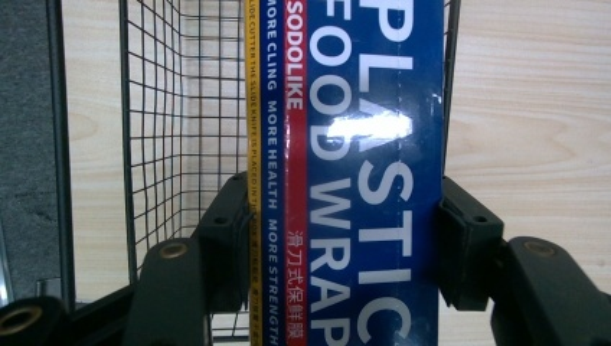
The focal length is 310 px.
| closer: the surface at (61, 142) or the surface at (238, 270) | The surface at (238, 270). |
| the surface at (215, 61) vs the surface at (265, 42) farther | The surface at (215, 61). |
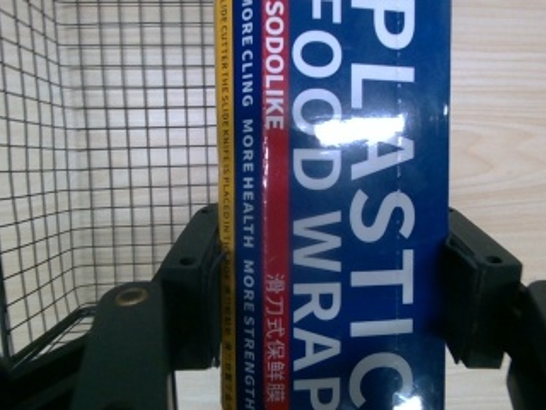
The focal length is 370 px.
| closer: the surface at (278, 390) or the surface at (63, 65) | The surface at (278, 390). |
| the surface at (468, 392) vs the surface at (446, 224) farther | The surface at (468, 392). |
